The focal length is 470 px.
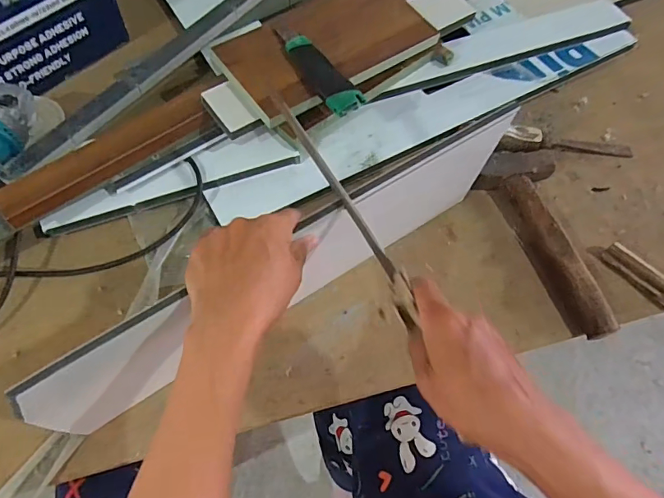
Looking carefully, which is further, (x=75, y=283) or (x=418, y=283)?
(x=75, y=283)

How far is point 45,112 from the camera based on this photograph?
59.5cm

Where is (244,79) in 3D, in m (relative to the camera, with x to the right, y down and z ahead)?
(-0.104, -0.199, 0.543)

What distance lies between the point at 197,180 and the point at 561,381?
911 mm

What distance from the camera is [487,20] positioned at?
2.301ft

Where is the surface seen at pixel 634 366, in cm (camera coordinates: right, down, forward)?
(67.8, 26.6, 108.7)

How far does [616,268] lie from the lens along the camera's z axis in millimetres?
554

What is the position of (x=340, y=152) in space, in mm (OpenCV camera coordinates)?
(10, -123, 596)

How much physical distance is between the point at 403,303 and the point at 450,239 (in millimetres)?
249

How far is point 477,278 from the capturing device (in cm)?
54.1

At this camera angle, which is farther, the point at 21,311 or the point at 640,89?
the point at 640,89

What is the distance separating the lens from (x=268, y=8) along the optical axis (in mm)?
697

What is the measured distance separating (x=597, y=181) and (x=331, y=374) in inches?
16.67

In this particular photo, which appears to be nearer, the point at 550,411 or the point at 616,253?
the point at 550,411

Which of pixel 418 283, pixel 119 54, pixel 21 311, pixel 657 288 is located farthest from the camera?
pixel 119 54

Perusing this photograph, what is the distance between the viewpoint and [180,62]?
638 millimetres

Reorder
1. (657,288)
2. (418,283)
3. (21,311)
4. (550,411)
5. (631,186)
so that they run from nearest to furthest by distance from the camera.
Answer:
(550,411), (418,283), (21,311), (657,288), (631,186)

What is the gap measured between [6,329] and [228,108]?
0.338 metres

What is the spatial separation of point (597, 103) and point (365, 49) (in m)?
0.354

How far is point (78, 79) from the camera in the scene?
0.661 m

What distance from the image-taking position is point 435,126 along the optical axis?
60.3cm

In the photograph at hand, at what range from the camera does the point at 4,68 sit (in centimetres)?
57.3

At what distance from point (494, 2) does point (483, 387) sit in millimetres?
655
